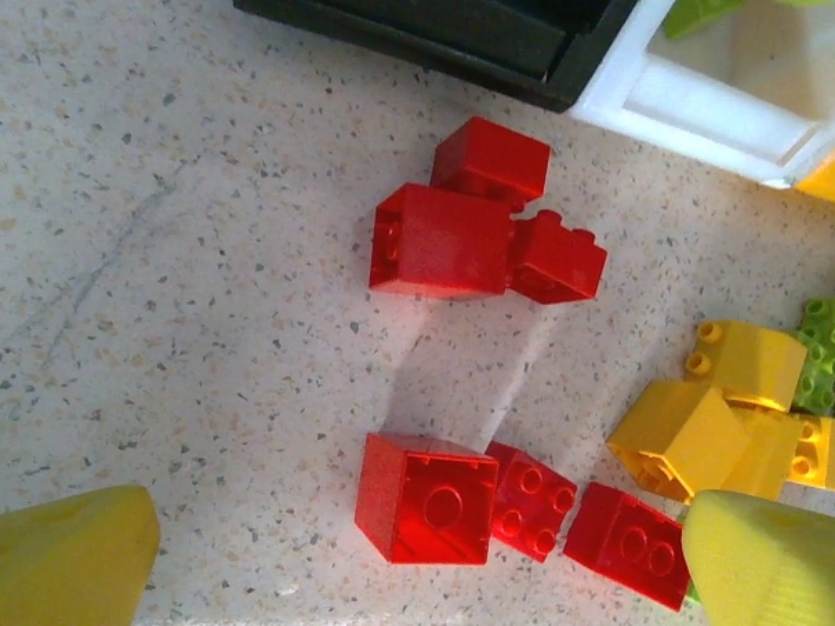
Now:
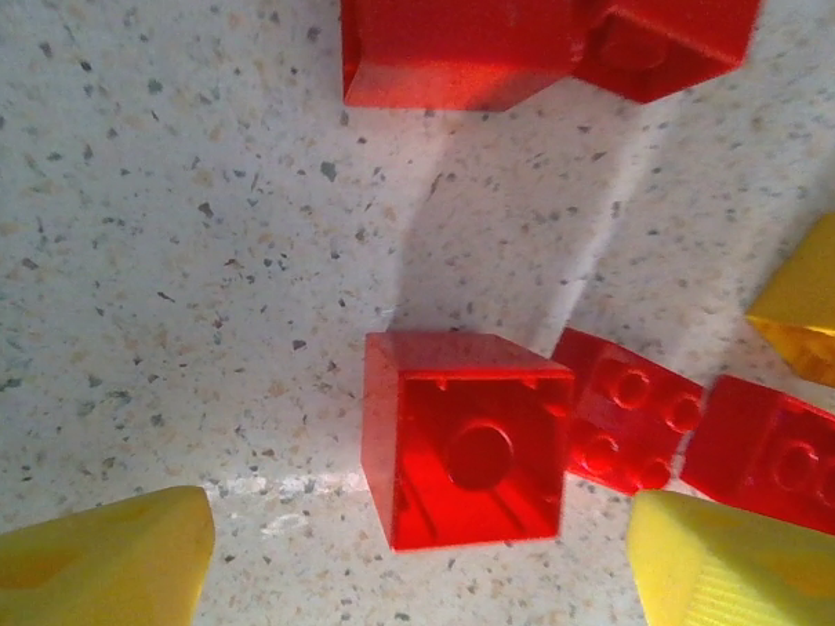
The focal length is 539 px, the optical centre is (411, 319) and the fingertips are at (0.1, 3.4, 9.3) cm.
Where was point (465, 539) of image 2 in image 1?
[432, 560]
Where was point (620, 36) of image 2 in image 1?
[530, 274]
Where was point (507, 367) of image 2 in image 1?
[462, 454]
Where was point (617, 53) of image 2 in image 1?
[529, 280]
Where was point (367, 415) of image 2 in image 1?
[361, 488]
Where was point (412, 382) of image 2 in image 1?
[410, 457]
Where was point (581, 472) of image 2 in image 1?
[499, 535]
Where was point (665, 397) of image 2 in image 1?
[552, 488]
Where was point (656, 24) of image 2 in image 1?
[549, 273]
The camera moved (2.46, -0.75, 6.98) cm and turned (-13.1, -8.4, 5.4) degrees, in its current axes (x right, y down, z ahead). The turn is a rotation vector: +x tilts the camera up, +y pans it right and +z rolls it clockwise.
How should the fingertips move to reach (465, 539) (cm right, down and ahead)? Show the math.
Match in image 1: (432, 560)
Lens distortion: small
Corrected for the turn = (432, 560) rotated by (13.1, 8.4, -5.4) degrees = (524, 420)
Shift in y = 420 − 539 = -119 px
Pixels from centre = 420 − 319 = 101 px
Depth = (focal length × move down − pixels from centre × move ahead) ÷ shift = (539 × (-0.75) − 101 × 6.98) ÷ (-119) = (-404.25 − 704.98) ÷ (-119) = -1109.23 ÷ (-119) = 9.3 cm
Right of the camera = (x − centre x) × depth ÷ focal length = (465 − 411) × 9.3 ÷ 539 = 0.9 cm
Down from the camera = (y − centre y) × depth ÷ focal length = (539 − 319) × 9.3 ÷ 539 = 3.8 cm
From the fingertips = (right, down, depth) − fingertips = (0.9, 3.8, 9.3) − (0.1, 3.4, 9.3) = (0.8, 0.4, 0.0) cm
Between the fingers? yes
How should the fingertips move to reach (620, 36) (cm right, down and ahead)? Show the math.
Match in image 1: (530, 274)
Lens distortion: small
Corrected for the turn = (530, 274) rotated by (13.1, 8.4, -5.4) degrees = (614, 124)
Shift in y = 124 − 36 = 88 px
Pixels from centre = 124 − 319 = -195 px
Depth = (focal length × move down − pixels from centre × move ahead) ÷ shift = (539 × (-0.75) − (-195) × 6.98) ÷ 88 = (-404.25 − (-1361.1)) ÷ 88 = 956.85 ÷ 88 = 10.9 cm
Right of the camera = (x − centre x) × depth ÷ focal length = (620 − 411) × 10.9 ÷ 539 = 4.2 cm
Down from the camera = (y − centre y) × depth ÷ focal length = (36 − 319) × 10.9 ÷ 539 = -5.7 cm
From the fingertips = (right, down, depth) − fingertips = (4.2, -5.7, 10.9) − (0.1, 3.4, 9.3) = (4.1, -9.1, 1.6) cm
Between the fingers? no
